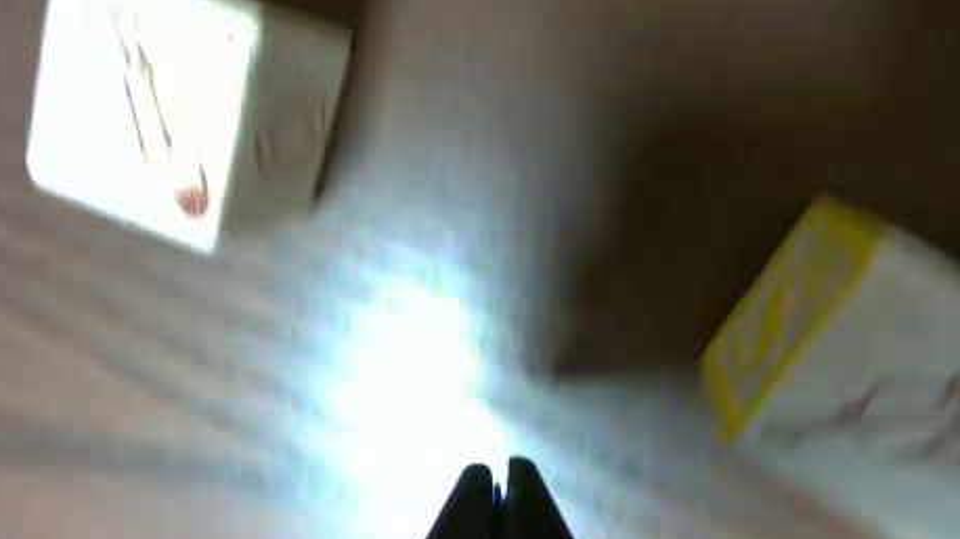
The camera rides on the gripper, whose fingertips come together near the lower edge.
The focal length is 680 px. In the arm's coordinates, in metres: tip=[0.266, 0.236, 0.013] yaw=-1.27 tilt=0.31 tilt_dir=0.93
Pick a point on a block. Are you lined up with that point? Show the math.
Block: at (187, 74)
Spot straight below the gripper: (513, 443)
Gap right in the picture ≈ -0.036 m
Gap up in the picture ≈ 0.059 m
Picture right, in the arm's axes = (cos(yaw), sin(yaw)) = (cos(-1.27), sin(-1.27)) = (0.296, -0.955)
Picture up, in the arm's axes = (-sin(yaw), cos(yaw)) = (0.955, 0.296)
Move = gap right × picture right + gap up × picture up = -0.036 × (0.296, -0.955) + 0.059 × (0.955, 0.296) = (0.046, 0.052) m
Target = tip + move = (0.266, 0.236) + (0.046, 0.052) = (0.312, 0.288) m
Length of the move = √(0.046² + 0.052²) = 0.069 m
Lined up (within 0.02 m)? 0.069 ≥ 0.02, so no
